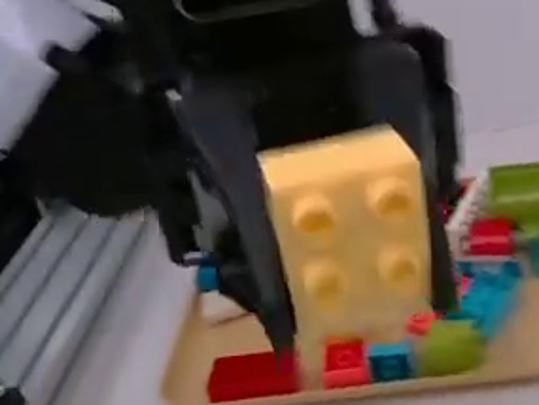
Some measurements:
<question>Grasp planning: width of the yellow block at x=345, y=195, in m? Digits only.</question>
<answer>0.031</answer>
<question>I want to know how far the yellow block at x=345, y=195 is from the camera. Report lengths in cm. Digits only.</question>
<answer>15.1</answer>
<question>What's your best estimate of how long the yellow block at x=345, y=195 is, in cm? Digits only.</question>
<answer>4.3</answer>
